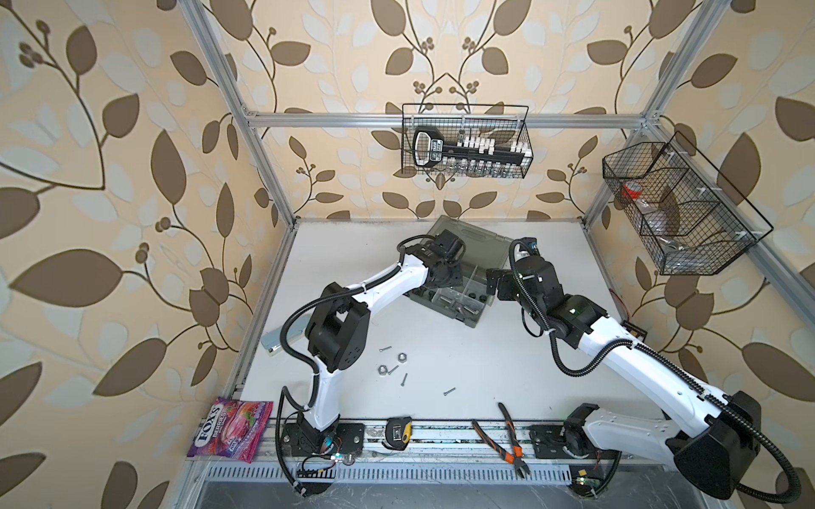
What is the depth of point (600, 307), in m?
0.538
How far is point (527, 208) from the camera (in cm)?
122.1
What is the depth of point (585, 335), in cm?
50.9
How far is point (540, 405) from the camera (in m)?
0.806
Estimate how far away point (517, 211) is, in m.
1.231
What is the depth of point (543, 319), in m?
0.542
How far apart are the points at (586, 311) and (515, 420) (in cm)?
40.2
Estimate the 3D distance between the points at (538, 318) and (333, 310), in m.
0.371
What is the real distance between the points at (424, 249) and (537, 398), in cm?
50.4
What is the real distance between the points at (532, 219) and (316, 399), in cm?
101.4
